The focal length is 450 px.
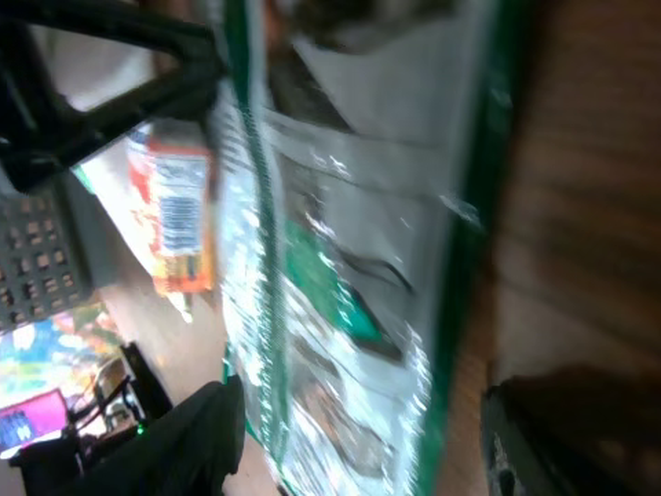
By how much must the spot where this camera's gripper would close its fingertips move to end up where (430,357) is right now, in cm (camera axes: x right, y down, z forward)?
(1.9, -0.8, 1.2)

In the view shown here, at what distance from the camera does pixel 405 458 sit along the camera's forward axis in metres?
0.125

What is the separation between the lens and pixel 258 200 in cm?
15.3

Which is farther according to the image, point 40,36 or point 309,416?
point 309,416

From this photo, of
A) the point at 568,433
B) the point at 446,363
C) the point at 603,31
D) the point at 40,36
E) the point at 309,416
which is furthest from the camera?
the point at 309,416

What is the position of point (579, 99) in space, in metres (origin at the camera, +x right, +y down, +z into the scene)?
(0.038, -0.023, 0.066)

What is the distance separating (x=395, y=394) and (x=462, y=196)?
6.1cm

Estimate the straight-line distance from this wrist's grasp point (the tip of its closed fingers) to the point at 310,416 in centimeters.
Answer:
7.8

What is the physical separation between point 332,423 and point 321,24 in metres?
0.123

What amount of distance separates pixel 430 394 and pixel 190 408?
0.058 meters

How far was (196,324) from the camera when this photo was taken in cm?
31.1

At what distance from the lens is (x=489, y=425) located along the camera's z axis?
0.288ft

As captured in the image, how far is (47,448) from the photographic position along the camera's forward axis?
46.2 cm

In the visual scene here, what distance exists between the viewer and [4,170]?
0.141 m

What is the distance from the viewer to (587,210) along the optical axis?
0.227 feet

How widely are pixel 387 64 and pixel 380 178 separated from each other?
0.024 metres

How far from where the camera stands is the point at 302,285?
0.144 meters

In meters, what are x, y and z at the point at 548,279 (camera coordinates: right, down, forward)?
(0.039, 0.006, 0.078)

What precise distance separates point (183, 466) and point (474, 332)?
0.062 m

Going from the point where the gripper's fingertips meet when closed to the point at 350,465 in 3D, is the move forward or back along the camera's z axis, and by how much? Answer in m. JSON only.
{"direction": "forward", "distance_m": 0.057}

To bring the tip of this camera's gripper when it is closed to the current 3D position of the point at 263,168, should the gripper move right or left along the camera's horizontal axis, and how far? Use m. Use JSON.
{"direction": "left", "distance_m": 0.026}

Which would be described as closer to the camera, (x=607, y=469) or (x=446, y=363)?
(x=607, y=469)

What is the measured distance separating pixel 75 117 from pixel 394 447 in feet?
0.484

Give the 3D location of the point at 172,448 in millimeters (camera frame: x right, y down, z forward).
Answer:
(-23, 30, 67)

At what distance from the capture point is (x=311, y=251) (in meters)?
0.133

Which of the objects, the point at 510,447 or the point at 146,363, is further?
the point at 146,363

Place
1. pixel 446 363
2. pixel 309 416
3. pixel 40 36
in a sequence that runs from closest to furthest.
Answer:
pixel 446 363 < pixel 40 36 < pixel 309 416
